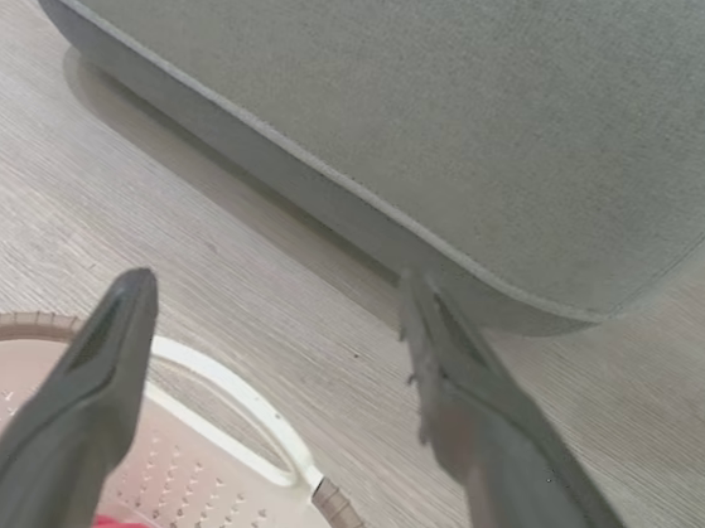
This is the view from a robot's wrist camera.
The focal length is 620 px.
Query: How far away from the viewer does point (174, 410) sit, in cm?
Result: 27.7
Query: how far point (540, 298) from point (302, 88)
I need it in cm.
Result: 20.0
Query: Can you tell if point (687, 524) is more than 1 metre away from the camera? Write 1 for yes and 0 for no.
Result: 0
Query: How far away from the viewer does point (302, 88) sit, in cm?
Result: 38.4
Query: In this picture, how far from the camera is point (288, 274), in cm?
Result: 50.8
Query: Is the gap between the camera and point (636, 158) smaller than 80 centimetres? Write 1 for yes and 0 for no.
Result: 1
